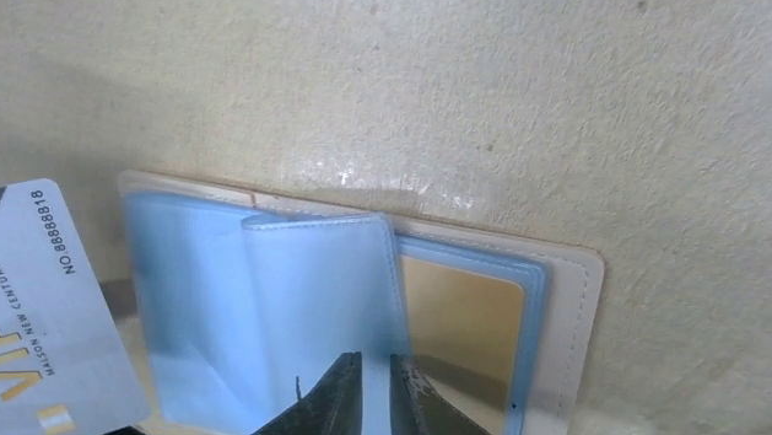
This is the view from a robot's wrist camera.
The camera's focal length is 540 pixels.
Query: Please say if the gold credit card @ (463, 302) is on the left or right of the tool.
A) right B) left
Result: A
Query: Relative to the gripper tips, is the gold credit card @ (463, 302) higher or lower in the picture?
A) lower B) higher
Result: B
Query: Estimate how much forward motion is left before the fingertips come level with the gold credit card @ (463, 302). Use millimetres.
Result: 14 millimetres
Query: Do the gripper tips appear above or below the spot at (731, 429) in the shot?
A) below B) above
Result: B
